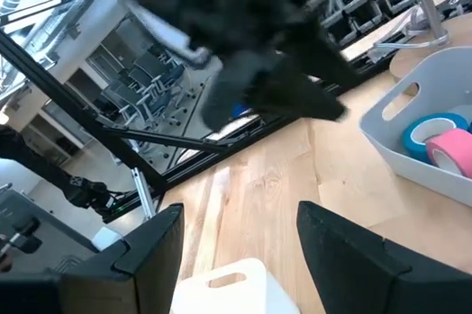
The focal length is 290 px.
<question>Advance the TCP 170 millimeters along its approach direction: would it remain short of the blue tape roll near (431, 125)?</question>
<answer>Yes.</answer>
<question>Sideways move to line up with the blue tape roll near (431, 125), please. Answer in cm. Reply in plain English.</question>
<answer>The side-to-side move that centers the gripper on the blue tape roll near (431, 125) is 24.9 centimeters to the right.</answer>
